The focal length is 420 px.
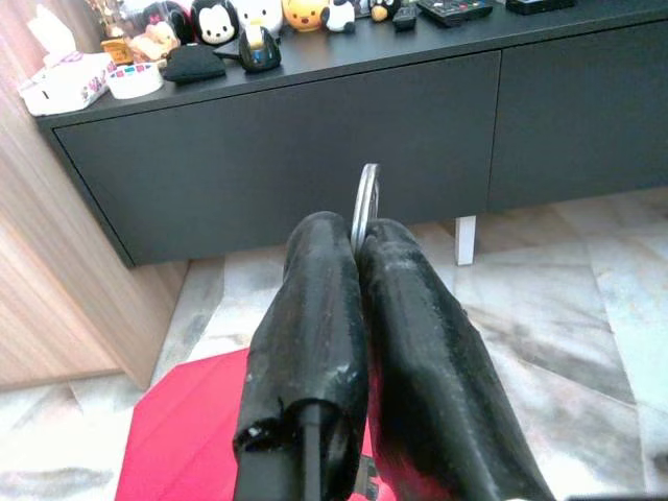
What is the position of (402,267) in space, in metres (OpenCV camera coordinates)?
(0.012, 0.003, 0.069)

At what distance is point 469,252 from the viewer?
101.9 centimetres

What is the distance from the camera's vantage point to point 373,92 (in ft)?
2.31

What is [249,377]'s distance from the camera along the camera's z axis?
63 mm

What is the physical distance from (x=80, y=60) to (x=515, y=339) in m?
1.00

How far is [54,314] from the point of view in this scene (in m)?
0.76

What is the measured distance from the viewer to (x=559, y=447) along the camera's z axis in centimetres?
71.5

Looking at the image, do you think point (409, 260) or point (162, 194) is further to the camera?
point (162, 194)

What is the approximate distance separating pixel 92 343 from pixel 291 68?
25.41 inches

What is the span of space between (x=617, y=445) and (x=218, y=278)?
3.270 feet

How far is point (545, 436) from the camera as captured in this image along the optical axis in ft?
2.40

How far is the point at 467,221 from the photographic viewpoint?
963mm

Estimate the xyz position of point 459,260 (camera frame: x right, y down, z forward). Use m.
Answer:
(0.320, 0.034, 1.041)

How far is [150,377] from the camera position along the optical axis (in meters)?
0.95

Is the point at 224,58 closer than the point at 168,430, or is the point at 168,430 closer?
the point at 168,430

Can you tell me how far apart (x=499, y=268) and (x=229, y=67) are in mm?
780

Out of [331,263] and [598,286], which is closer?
[331,263]

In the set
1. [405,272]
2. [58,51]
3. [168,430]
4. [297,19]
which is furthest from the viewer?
[297,19]

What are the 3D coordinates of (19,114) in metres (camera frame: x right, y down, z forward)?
(-0.512, -0.218, 0.685)

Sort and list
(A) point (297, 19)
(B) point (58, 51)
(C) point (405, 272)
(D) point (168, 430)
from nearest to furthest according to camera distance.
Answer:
(C) point (405, 272) → (D) point (168, 430) → (B) point (58, 51) → (A) point (297, 19)

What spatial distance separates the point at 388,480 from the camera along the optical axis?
6.6cm

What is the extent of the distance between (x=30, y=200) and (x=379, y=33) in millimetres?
677

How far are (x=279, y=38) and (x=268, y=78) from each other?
0.24 meters
